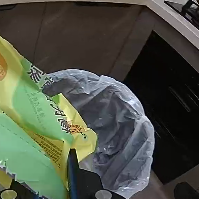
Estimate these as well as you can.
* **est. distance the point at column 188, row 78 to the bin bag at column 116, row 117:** 57 cm
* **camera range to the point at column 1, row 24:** 51 cm
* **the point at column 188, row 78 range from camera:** 86 cm
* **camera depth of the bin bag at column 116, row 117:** 44 cm
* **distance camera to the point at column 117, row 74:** 116 cm
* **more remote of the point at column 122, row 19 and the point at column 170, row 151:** the point at column 170, row 151
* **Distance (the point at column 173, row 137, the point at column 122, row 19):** 61 cm
